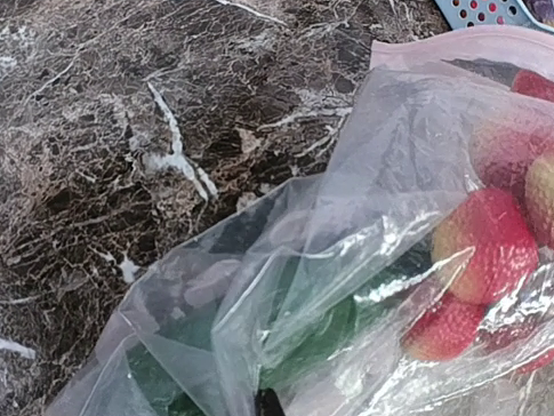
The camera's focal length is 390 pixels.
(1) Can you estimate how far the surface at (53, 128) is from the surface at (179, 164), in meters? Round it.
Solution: 0.07 m
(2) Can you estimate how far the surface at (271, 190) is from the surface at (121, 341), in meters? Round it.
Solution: 0.10 m
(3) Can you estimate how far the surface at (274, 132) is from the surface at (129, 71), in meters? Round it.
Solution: 0.09 m
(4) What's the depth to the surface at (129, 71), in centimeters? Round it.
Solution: 19 cm
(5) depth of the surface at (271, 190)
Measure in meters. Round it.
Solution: 0.20 m
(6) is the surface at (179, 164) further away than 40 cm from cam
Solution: No
